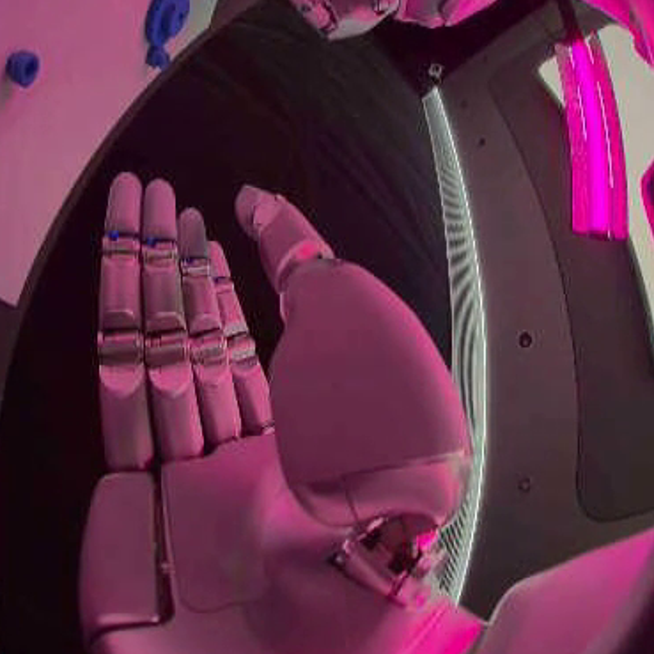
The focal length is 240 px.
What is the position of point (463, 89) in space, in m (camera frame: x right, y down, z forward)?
(1.632, -1.997, 1.917)

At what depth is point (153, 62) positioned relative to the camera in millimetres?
130

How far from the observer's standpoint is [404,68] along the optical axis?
2.138 metres

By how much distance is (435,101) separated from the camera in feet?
7.295

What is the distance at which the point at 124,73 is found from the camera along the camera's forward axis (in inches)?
4.21

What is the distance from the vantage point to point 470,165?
72.13 inches

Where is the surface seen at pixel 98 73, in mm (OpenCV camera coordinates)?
(-160, -147, 76)

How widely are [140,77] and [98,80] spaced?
0.257ft

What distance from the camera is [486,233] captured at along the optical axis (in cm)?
163.9

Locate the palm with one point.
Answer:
(217,403)

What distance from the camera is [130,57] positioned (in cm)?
10.1

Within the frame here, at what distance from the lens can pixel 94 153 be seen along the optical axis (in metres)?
0.124
